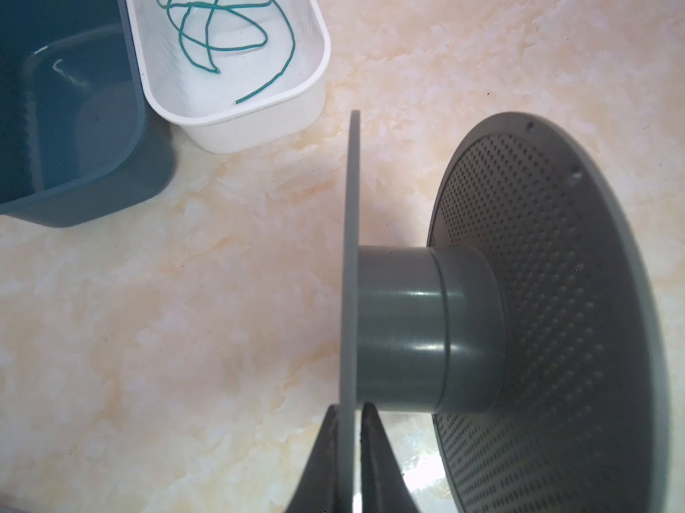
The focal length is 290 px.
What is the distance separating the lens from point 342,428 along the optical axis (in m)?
0.064

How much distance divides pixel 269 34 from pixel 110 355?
35.1 centimetres

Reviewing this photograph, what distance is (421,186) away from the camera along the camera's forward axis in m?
0.286

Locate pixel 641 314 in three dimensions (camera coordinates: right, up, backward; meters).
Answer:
(0.068, -0.012, -0.064)

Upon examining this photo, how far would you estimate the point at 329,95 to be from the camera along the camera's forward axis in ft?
1.039

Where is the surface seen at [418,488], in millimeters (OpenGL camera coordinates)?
(60, -170, -223)

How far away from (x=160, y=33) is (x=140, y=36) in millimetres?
63

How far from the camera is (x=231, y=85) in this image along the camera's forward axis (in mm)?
320

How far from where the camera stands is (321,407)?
0.241 meters

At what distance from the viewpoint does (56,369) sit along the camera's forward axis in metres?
0.258

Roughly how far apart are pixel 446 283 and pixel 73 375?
12.65 inches

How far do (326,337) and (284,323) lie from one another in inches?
1.57

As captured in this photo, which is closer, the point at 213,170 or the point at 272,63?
the point at 213,170

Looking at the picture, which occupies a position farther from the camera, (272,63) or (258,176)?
(272,63)

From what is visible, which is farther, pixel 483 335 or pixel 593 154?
pixel 593 154

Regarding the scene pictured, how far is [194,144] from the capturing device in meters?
0.308

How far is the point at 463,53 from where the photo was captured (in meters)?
0.323

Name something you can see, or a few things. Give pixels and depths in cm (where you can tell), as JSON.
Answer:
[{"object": "white bin", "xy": [261, 129], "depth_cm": 26.8}, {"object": "grey spool", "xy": [398, 328]}, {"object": "dark green cable", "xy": [212, 39]}]
